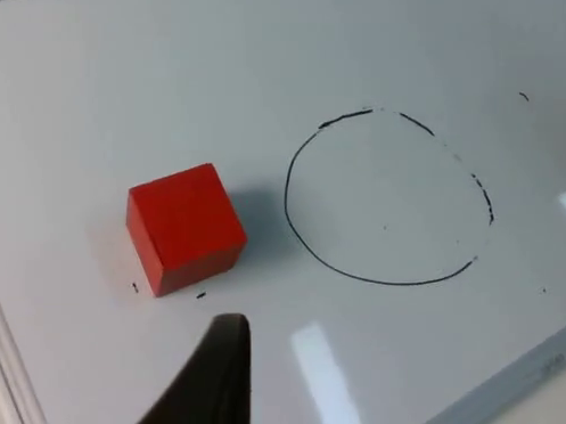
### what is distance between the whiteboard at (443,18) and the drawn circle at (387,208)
Measured point to point, the whiteboard at (443,18) and the drawn circle at (387,208) are 19.3 cm apart.

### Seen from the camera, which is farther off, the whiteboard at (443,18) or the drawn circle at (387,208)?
Of the pair the whiteboard at (443,18) and the drawn circle at (387,208), the one farther out is the whiteboard.

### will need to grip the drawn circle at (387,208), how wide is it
The span of the drawn circle at (387,208) from edge to edge is 13.4 cm.

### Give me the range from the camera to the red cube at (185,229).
The depth of the red cube at (185,229) is 36.9 cm.

